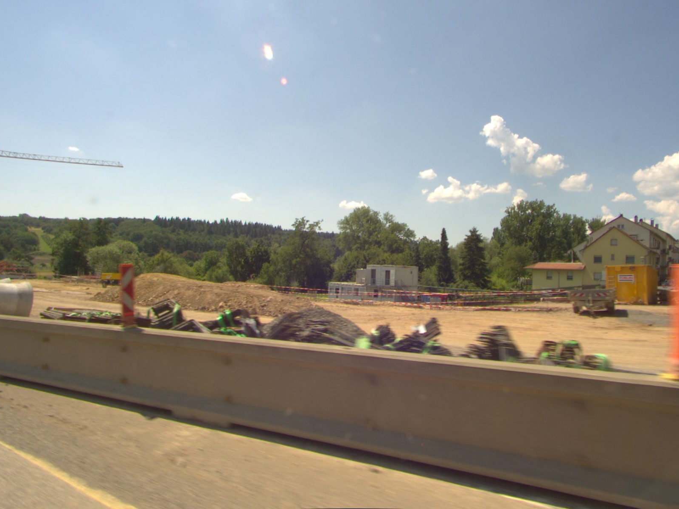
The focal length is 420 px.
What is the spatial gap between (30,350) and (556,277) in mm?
79760

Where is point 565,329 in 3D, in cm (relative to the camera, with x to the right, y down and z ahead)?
(860, 275, 1555)

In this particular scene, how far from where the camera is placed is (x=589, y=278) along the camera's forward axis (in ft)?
228

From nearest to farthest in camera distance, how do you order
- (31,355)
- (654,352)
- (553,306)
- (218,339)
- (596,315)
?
(31,355), (218,339), (654,352), (596,315), (553,306)

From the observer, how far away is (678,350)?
11169 mm

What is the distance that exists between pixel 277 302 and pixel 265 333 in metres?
11.2

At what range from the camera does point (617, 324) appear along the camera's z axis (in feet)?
54.2

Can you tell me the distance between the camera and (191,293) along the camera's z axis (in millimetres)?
23583

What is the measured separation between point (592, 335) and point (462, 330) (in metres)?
4.44

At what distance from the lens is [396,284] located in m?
56.6

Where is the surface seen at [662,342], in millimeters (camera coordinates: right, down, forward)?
(10040, 2649, 12643)

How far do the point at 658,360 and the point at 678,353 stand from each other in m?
1.72

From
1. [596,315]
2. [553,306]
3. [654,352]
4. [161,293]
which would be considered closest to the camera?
[654,352]

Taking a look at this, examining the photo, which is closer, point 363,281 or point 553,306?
point 553,306

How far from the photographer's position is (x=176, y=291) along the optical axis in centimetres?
2444

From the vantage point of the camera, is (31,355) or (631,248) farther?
(631,248)

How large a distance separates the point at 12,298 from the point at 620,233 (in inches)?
3040

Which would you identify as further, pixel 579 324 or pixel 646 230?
pixel 646 230

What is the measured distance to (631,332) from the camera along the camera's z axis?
47.8 feet

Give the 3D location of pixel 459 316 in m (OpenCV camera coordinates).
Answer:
(5.71, 2.84, 19.62)

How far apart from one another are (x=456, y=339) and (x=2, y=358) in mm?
11146

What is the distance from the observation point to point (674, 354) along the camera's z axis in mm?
10456

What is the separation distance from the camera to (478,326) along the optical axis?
16818 millimetres
